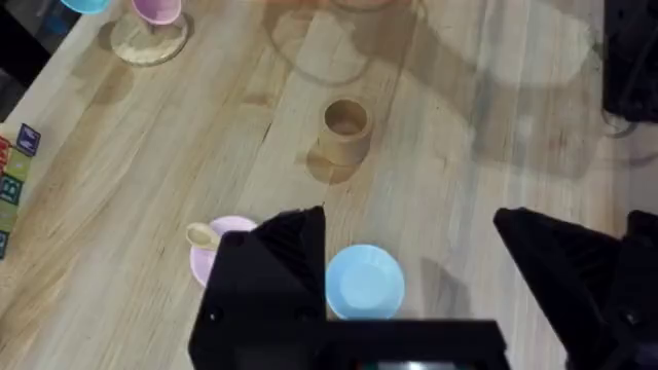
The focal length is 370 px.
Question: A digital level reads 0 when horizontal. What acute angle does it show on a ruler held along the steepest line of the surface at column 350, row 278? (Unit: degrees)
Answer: 4

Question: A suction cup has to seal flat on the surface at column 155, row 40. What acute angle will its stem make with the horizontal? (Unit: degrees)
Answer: 87

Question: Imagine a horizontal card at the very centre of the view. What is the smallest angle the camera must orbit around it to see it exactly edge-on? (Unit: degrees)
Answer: 67

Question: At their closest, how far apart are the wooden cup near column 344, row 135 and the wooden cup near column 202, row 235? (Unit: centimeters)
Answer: 13.8

